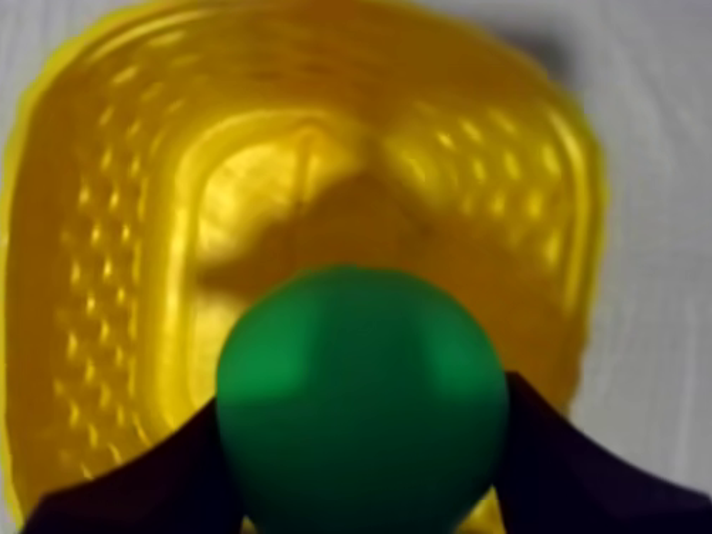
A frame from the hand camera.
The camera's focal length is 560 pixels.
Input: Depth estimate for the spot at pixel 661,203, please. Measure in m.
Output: 0.252 m
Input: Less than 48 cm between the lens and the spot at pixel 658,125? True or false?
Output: true
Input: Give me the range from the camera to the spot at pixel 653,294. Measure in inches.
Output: 10.2 in
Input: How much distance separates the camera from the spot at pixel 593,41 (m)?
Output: 0.239 m
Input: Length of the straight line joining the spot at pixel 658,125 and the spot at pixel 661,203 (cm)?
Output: 4.1 cm
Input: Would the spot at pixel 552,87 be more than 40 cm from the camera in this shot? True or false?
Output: false
